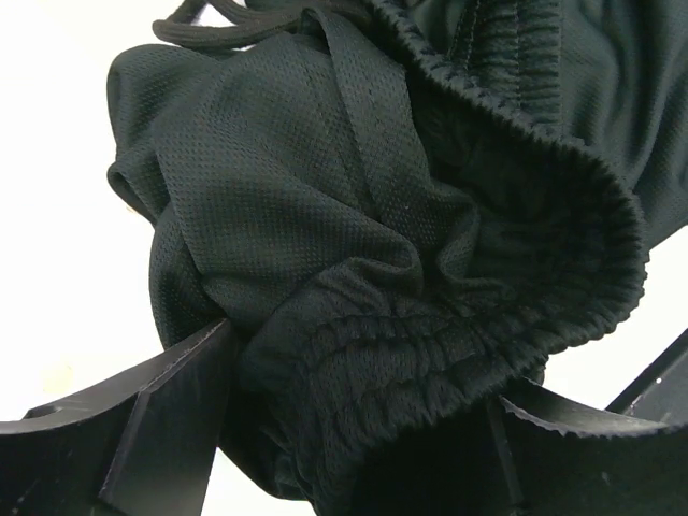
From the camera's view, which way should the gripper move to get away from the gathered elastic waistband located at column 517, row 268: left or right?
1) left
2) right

1

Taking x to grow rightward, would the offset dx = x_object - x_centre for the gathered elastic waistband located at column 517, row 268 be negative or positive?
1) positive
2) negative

1

